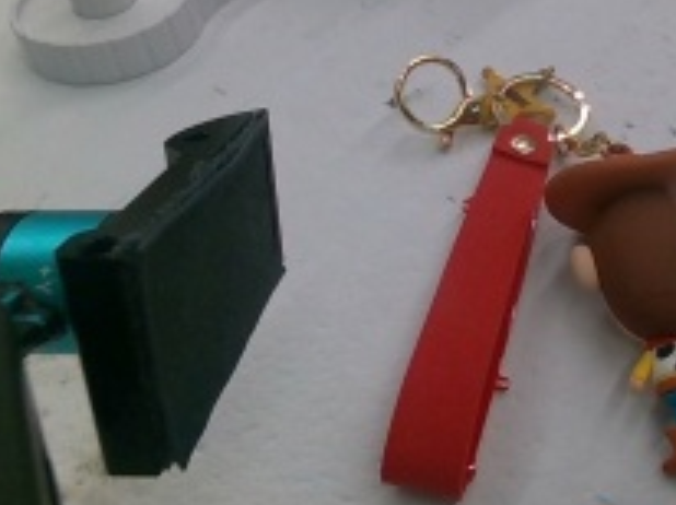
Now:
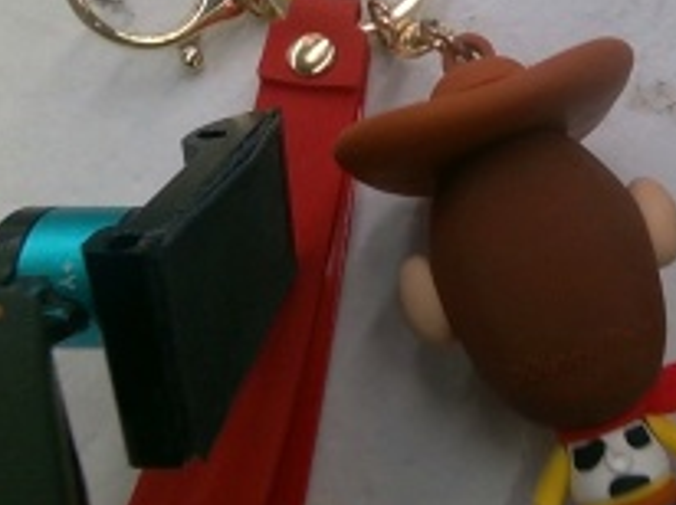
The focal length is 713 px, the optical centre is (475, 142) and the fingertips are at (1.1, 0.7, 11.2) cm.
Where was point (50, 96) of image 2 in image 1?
[361, 149]
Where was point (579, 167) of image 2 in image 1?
[674, 210]
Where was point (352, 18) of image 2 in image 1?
[545, 133]
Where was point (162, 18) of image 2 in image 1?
[433, 117]
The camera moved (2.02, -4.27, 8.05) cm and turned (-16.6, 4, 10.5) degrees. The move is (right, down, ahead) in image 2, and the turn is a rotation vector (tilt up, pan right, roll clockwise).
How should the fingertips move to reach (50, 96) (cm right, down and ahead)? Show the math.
In image 1: (361, 149)
Lens distortion: small
Without the rotation = (361, 149) rotated by (16.6, -4, -10.5) degrees = (288, -36)
Disparity in x = 288 - 50 = 238 px
Pixels from centre = 288 - 475 = -187 px
Depth = (focal length * move right - pixels from centre * move ahead) / disparity = (713 * 2.02 - (-187) * 8.05) / 238 = (1440.26 - (-1505.35)) / 238 = 2945.61 / 238 = 12.4 cm
Right of the camera = (x - centre x) * depth / focal length = (50 - 475) * 12.4 / 713 = -7.4 cm
Down from the camera = (y - centre y) * depth / focal length = (96 - 142) * 12.4 / 713 = -0.8 cm
From the fingertips = (right, down, depth) - fingertips = (-7.4, -0.8, 12.4) - (1.1, 0.7, 11.2) = (-8.5, -1.5, 1.2) cm
Is that point where the fingertips would close? no
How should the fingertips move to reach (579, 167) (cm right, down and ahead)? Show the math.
In image 1: (674, 210)
Lens distortion: small
Without the rotation = (674, 210) rotated by (16.6, -4, -10.5) degrees = (615, -30)
Disparity in y = -30 - 167 = -197 px
Pixels from centre = -30 - 142 = -172 px
Depth = (focal length * move down - pixels from centre * move ahead) / disparity = (713 * (-4.27) - (-172) * 8.05) / (-197) = (-3044.51 - (-1384.6)) / (-197) = -1659.91 / (-197) = 8.4 cm
Right of the camera = (x - centre x) * depth / focal length = (579 - 475) * 8.4 / 713 = 1.2 cm
Down from the camera = (y - centre y) * depth / focal length = (167 - 142) * 8.4 / 713 = 0.3 cm
From the fingertips = (right, down, depth) - fingertips = (1.2, 0.3, 8.4) - (1.1, 0.7, 11.2) = (0.1, -0.4, -2.8) cm
Is that point where the fingertips would close? maybe
